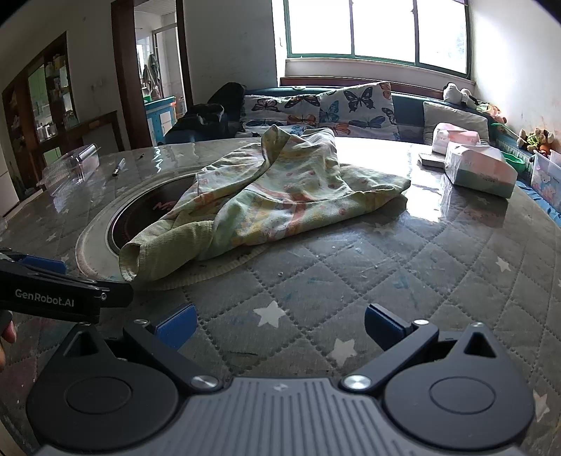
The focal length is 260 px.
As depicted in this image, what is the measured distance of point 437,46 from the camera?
178.0cm

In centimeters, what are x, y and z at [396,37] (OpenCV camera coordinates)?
(122.6, -216.5, 187.2)

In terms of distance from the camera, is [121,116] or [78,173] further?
[121,116]

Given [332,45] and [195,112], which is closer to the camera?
[195,112]

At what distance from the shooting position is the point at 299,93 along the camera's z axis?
1758 mm

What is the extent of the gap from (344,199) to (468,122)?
6.547 feet

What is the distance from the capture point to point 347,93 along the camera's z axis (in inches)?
63.35

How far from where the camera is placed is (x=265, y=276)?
21.5 centimetres

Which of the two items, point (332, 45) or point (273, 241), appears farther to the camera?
point (332, 45)

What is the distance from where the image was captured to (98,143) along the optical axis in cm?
231.5

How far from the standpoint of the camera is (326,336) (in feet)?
0.54

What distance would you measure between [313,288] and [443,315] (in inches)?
4.12

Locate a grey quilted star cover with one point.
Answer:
[385, 280]

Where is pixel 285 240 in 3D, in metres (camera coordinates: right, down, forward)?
(0.006, -0.004, 0.254)

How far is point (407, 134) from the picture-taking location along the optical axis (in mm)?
1694

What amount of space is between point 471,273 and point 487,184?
0.24 meters

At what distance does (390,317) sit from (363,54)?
9.675 feet

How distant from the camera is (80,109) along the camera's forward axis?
6.892ft
